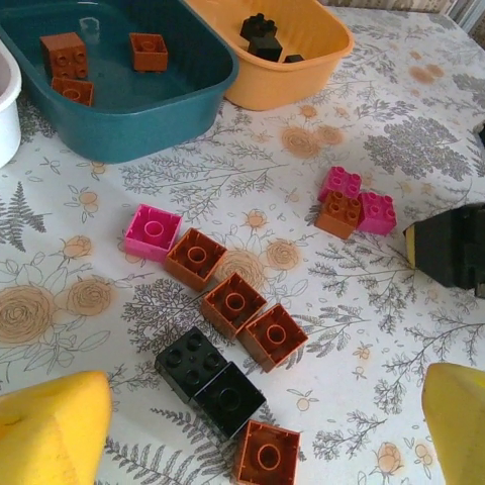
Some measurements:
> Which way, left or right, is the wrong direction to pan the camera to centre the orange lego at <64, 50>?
right
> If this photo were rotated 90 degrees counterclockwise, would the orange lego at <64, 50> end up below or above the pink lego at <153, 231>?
below
